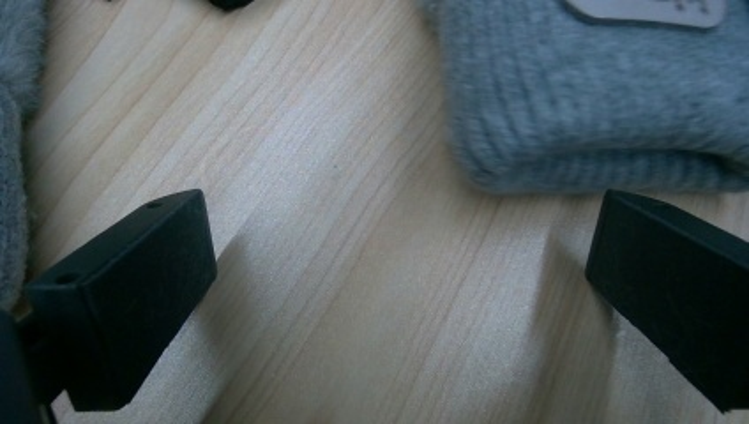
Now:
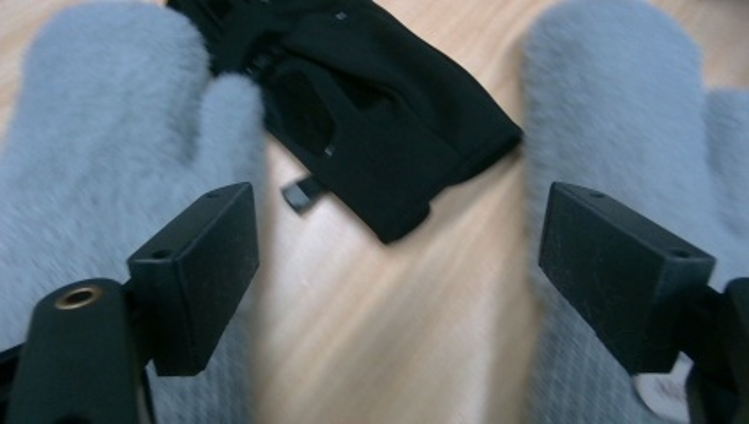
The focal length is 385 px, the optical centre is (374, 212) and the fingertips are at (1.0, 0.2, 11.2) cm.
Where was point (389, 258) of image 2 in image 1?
[231, 26]
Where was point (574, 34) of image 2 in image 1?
out of view
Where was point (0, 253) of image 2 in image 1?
out of view
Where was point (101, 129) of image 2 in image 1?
out of view
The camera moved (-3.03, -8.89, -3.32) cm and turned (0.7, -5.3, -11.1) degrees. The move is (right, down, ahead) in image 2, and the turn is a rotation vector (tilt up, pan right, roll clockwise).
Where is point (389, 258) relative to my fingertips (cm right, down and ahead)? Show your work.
In image 1: (231, 26)
Lens distortion: small
With the camera's turn undone = (231, 26) rotated by (-0.7, 5.3, 11.1) degrees = (307, 16)
Disparity in y = 16 - 258 = -242 px
Pixels from centre = 16 - 212 = -196 px
Depth = (focal length * move down - pixels from centre * move ahead) / disparity = (385 * (-8.89) - (-196) * (-3.32)) / (-242) = (-3422.65 - 650.72) / (-242) = -4073.37 / (-242) = 16.8 cm
Right of the camera = (x - centre x) * depth / focal length = (389 - 374) * 16.8 / 385 = 0.7 cm
Down from the camera = (y - centre y) * depth / focal length = (258 - 212) * 16.8 / 385 = 2.0 cm
From the fingertips = (right, down, depth) - fingertips = (0.7, 2.0, 16.8) - (1.0, 0.2, 11.2) = (-0.3, 1.8, 5.6) cm
If I closed now, would that point be between the fingertips? no
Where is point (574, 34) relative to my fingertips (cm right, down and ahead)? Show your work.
In image 1: out of view, so can't triangulate
Depth: about 17.5 cm
Right of the camera: about 9.2 cm
Down from the camera: about -8.2 cm
From the fingertips = (right, down, depth) - fingertips = (9.2, -8.2, 17.5) - (1.0, 0.2, 11.2) = (8.2, -8.4, 6.3) cm
If I closed now, would that point be between the fingertips? no
